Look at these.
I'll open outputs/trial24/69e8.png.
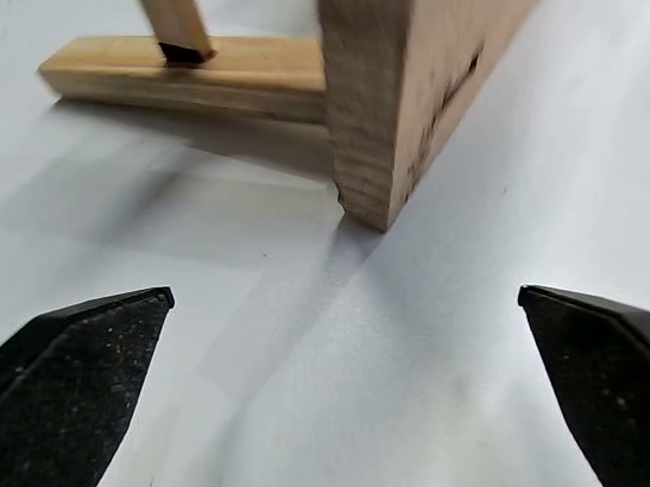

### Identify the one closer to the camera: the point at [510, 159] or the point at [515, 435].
the point at [515, 435]

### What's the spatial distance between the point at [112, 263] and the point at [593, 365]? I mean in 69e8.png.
181 millimeters

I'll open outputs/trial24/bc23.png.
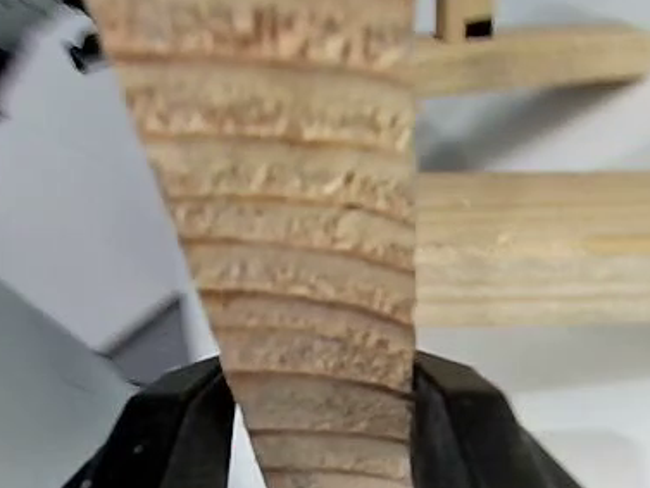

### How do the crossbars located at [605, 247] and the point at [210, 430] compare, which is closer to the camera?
the point at [210, 430]

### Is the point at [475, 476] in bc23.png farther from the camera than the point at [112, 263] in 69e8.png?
no

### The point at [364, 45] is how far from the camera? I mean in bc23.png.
67 millimeters

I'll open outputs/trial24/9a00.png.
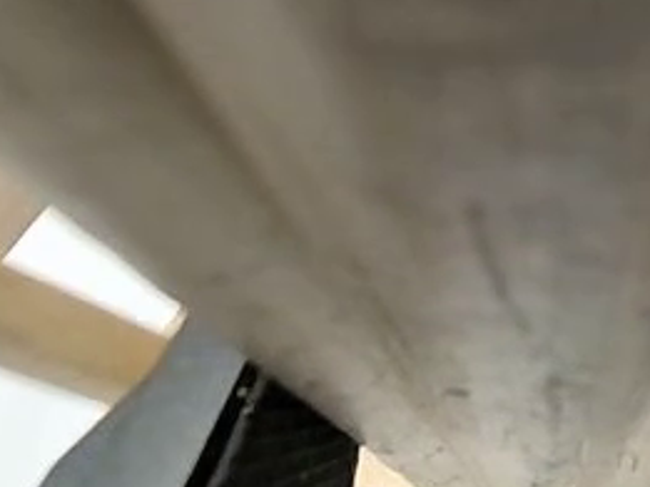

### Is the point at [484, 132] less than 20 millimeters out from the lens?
no

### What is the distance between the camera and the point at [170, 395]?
71 millimeters

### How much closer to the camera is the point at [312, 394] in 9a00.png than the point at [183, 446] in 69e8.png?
44 millimeters

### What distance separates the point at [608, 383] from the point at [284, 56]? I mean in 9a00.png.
41 millimeters

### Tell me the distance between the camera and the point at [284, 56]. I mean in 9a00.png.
43 millimeters

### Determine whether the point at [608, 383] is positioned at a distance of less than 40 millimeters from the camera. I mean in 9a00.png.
no

